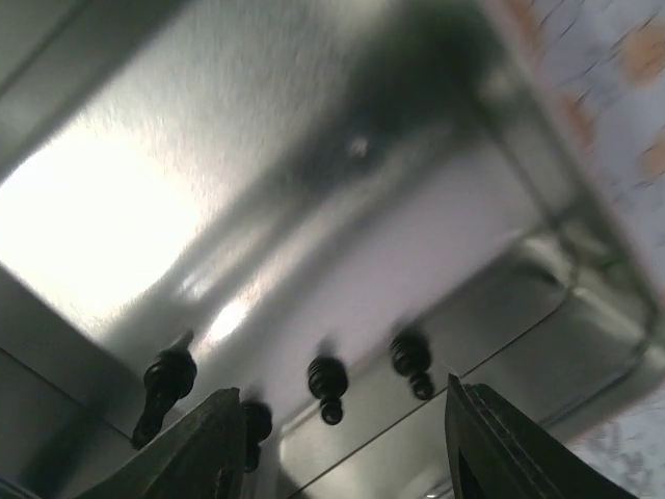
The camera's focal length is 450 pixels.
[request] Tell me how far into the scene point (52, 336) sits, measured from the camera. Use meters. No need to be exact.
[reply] I'd estimate 0.17 meters.
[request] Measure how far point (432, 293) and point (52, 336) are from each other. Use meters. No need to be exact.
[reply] approx 0.14 meters
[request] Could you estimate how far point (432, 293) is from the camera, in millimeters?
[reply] Its depth is about 171 millimeters.
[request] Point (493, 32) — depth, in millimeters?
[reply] Roughly 139 millimeters.
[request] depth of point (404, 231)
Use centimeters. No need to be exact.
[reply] The depth is 16 centimeters.
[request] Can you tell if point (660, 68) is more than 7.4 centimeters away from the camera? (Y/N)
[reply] Y
